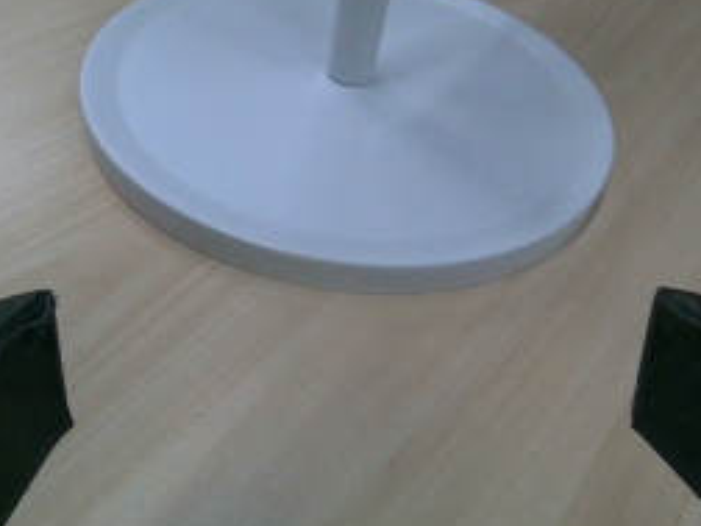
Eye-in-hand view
### Let me know the depth of the spot at [521, 279].
Options: 37.9 centimetres | 69.6 centimetres | 127.8 centimetres | 20.7 centimetres
20.7 centimetres

### Tell me the distance from the camera to the spot at [218, 79].
Options: 23.2 centimetres | 12.9 centimetres
23.2 centimetres

### Quick one: depth of the spot at [554, 354]?
Options: 31.2 centimetres | 18.8 centimetres
18.8 centimetres

### Need the closer of the spot at [557, 224] and the spot at [268, 12] to the camera.
Options: the spot at [557, 224] | the spot at [268, 12]
the spot at [557, 224]

